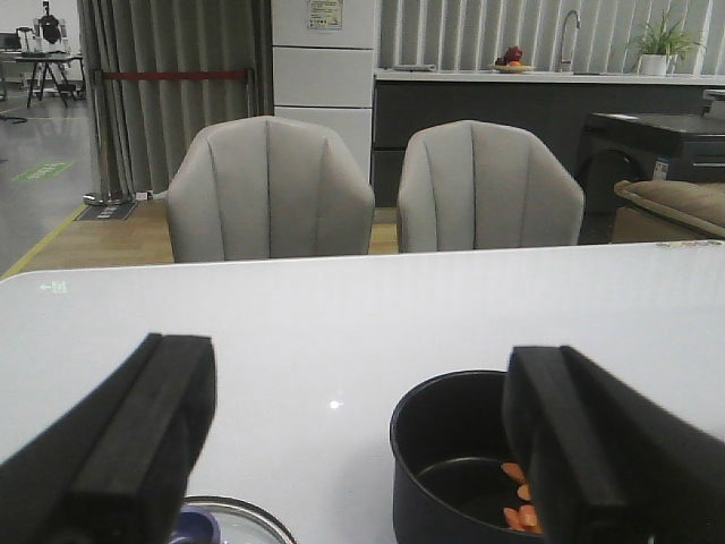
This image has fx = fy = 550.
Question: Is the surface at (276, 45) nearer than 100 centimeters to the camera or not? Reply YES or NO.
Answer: NO

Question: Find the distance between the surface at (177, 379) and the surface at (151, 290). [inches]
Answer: Straight line: 29.0 inches.

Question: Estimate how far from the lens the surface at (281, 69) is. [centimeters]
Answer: Its depth is about 280.0 centimeters.

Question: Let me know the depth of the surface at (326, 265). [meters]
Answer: 0.888 meters.

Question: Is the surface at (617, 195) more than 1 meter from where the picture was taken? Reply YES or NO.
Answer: YES

